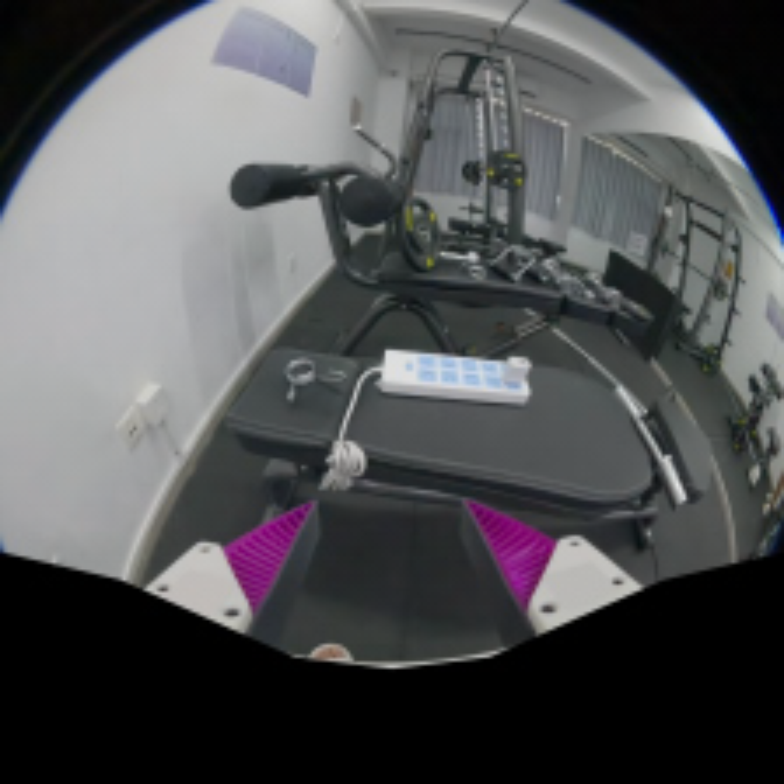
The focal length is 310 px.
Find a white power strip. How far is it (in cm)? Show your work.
Pixel: (449, 372)
Edge pixels: (382, 373), (526, 382)
Apparent span = sqrt((526 - 382)^2 + (382 - 373)^2) = 144 px
Physical span ≈ 28.7 cm
Depth = focal length * physical span / apparent span = 310 * 28.7 / 144 = 61.8 cm
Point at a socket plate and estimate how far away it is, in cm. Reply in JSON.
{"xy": [141, 421], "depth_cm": 63.6}
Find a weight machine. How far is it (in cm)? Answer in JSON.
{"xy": [509, 169], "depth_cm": 160.3}
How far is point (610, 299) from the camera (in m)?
0.927
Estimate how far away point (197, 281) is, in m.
0.840
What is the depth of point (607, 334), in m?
2.232
